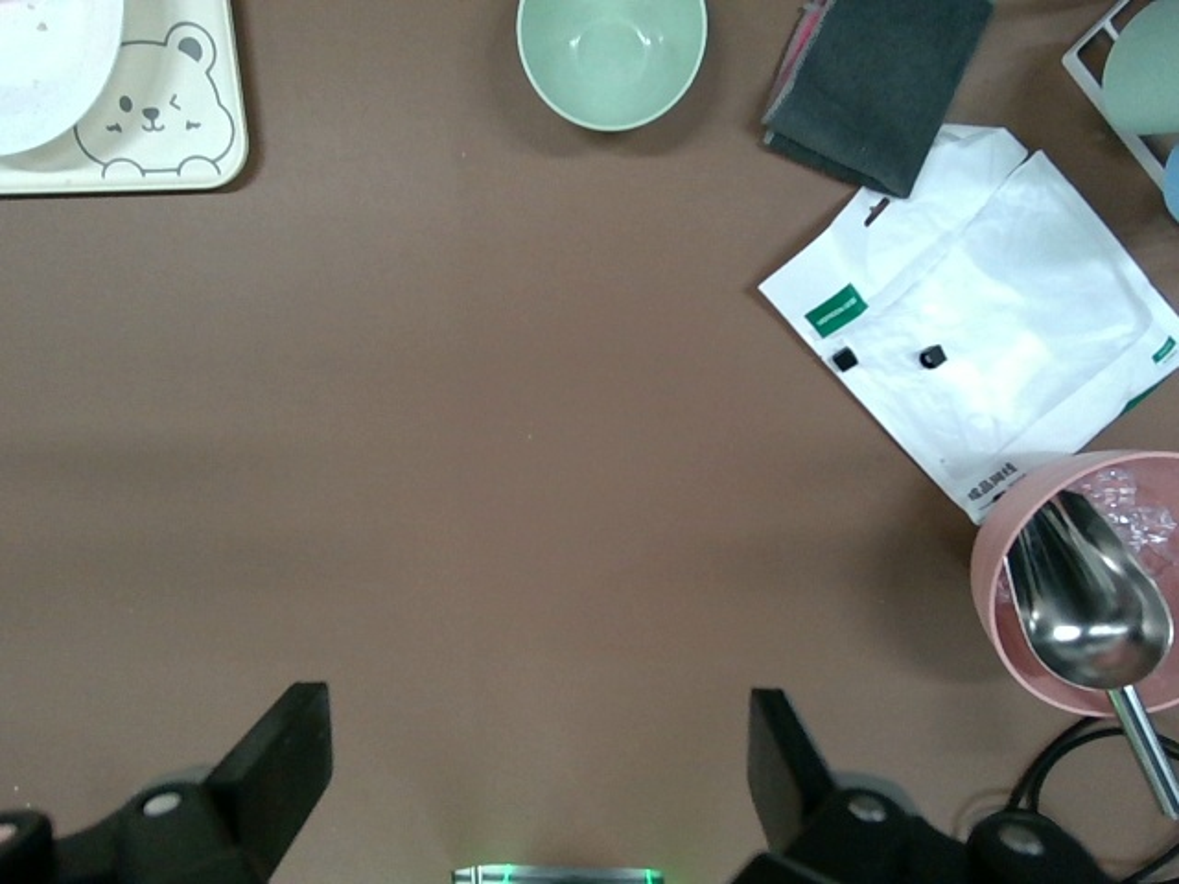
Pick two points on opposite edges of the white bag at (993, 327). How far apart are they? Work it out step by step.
Actual span ≈ 25.4 cm
Edge pixels: (877, 193), (1090, 438)
Span in pixels = √((1090 - 877)² + (438 - 193)²) = 325 px
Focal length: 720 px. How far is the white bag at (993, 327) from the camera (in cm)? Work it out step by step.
Depth = focal length × actual span / span in pixels = 720 × 25.4 / 325 = 56.3 cm
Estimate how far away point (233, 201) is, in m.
0.522
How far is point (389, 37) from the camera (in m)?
0.495
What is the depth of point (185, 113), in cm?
50.4
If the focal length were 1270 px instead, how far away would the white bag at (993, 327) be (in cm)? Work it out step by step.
Depth = focal length × actual span / span in pixels = 1270 × 25.4 / 325 = 99.3 cm
